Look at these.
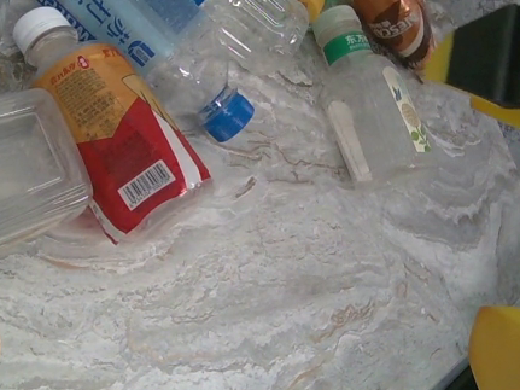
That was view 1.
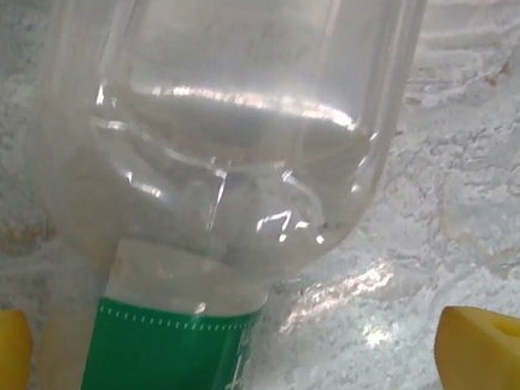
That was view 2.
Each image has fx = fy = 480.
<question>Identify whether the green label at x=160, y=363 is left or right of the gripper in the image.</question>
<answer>Left</answer>
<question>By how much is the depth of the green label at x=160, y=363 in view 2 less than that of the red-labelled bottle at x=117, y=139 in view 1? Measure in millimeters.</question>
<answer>128 millimetres</answer>
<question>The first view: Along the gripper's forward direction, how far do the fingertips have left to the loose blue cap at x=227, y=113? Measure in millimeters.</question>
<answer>~207 millimetres</answer>
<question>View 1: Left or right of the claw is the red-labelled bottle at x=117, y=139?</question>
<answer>Left</answer>
